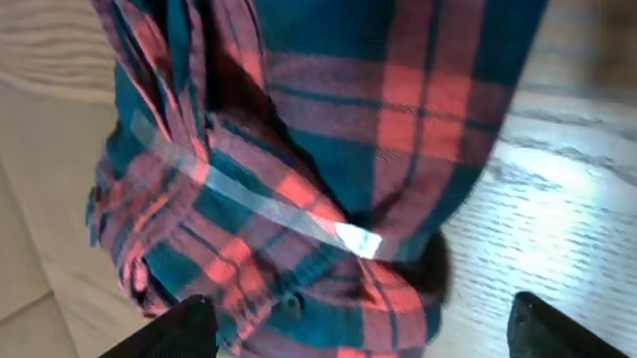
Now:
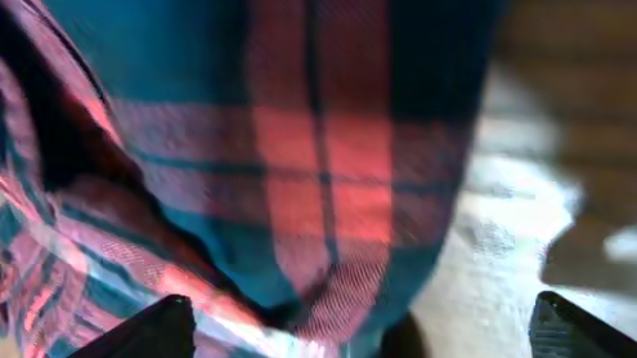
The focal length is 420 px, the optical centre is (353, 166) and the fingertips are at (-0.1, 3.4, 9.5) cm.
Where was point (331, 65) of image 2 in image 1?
[442, 42]
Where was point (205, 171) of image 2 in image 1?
[338, 104]
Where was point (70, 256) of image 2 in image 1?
[192, 170]
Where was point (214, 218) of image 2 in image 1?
[334, 138]
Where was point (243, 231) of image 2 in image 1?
[354, 148]
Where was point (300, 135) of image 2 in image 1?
[413, 84]
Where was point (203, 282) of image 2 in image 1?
[311, 187]
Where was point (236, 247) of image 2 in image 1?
[344, 160]
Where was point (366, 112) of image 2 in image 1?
[458, 73]
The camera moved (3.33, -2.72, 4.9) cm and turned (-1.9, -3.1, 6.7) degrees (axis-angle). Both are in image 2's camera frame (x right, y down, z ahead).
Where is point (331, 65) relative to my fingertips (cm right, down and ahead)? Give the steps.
Match in image 1: (442, 42)
Lens distortion: small
Corrected for the turn = (442, 42) rotated by (1.9, 3.1, -6.7) degrees = (451, 14)
Parallax in x = 451 - 331 = 120 px
Pixels from centre = 451 - 353 = 98 px
Depth = (focal length * move right - pixels from centre * move ahead) / parallax = (420 * 3.33 - 98 * 4.9) / 120 = (1398.6 - 480.2) / 120 = 918.4 / 120 = 7.7 cm
Right of the camera = (x - centre x) * depth / focal length = (331 - 353) * 7.7 / 420 = -0.4 cm
Down from the camera = (y - centre y) * depth / focal length = (65 - 166) * 7.7 / 420 = -1.9 cm
Offset = (right, down, depth) - fingertips = (-0.4, -1.9, 7.7) - (-0.1, 3.4, 9.5) = (-0.3, -5.3, -1.8) cm
Between the fingers? no
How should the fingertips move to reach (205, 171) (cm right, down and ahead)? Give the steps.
Match in image 1: (338, 104)
Lens distortion: small
Corrected for the turn = (338, 104) rotated by (1.9, 3.1, -6.7) degrees = (353, 91)
Parallax in x = 353 - 205 = 148 px
Pixels from centre = 353 - 353 = 0 px
Depth = (focal length * move right - pixels from centre * move ahead) / parallax = (420 * 3.33 - 0 * 4.9) / 148 = (1398.6 - 0) / 148 = 1398.6 / 148 = 9.4 cm
Right of the camera = (x - centre x) * depth / focal length = (205 - 353) * 9.4 / 420 = -3.3 cm
Down from the camera = (y - centre y) * depth / focal length = (171 - 166) * 9.4 / 420 = 0.1 cm
Offset = (right, down, depth) - fingertips = (-3.3, 0.1, 9.4) - (-0.1, 3.4, 9.5) = (-3.2, -3.3, -0.1) cm
Between the fingers? no
